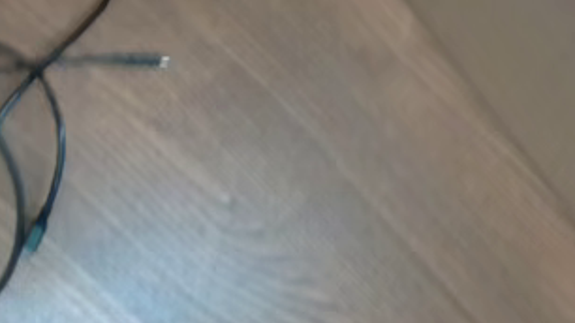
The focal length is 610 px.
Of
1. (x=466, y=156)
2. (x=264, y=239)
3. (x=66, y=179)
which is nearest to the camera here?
(x=66, y=179)

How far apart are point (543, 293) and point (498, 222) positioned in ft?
0.306

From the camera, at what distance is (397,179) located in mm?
567

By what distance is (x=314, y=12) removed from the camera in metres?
0.547

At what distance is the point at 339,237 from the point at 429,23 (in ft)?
0.724

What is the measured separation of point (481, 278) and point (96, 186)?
0.377 meters

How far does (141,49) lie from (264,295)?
0.707 ft

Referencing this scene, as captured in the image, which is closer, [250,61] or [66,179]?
[66,179]

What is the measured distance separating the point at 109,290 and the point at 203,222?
0.295 ft

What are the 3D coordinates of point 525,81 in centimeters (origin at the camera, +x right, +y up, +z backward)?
(21.0, 6.9, -58.3)

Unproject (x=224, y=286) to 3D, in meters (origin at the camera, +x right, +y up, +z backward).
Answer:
(-0.050, -0.099, -0.473)

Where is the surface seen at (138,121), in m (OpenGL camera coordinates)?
(-0.113, 0.030, -0.458)

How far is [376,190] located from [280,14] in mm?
173

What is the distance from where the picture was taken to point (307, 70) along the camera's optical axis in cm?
53.6

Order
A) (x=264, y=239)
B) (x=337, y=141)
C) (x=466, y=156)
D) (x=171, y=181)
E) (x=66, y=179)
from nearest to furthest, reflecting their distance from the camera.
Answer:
1. (x=66, y=179)
2. (x=171, y=181)
3. (x=264, y=239)
4. (x=337, y=141)
5. (x=466, y=156)

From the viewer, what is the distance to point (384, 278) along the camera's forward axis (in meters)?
0.547

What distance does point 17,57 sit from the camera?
16.62 inches

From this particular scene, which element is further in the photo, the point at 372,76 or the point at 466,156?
the point at 466,156

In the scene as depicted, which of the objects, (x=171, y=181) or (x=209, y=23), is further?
(x=209, y=23)

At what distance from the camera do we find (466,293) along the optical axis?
590mm

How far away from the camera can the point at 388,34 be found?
582mm

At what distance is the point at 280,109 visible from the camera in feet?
1.701

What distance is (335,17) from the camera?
556mm
